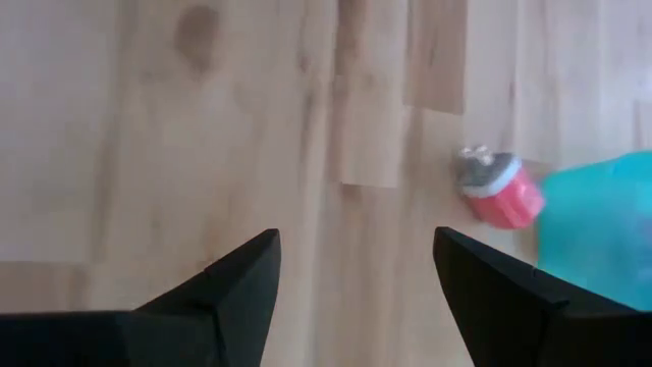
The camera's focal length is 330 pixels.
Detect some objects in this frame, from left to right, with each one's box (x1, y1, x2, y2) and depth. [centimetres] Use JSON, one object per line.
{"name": "red can", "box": [459, 146, 545, 229], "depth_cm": 17.1}
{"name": "teal plastic container", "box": [538, 151, 652, 311], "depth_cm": 18.4}

